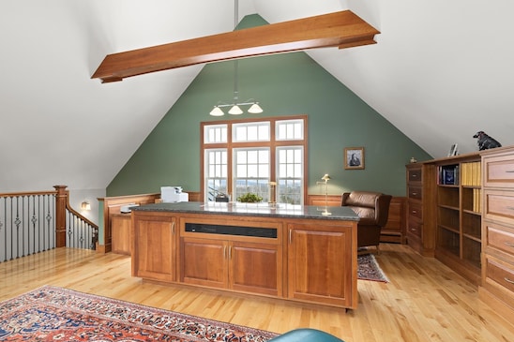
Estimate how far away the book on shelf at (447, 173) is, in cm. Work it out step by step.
Edge pixels: (438, 175), (459, 175)
Actual size: about 30.9 cm
Size in the image = 459 - 438 = 21 px
Focal length: about 290 px
Depth = focal length * actual size / size in the image = 290 * 30.9 / 21 = 426.7 cm
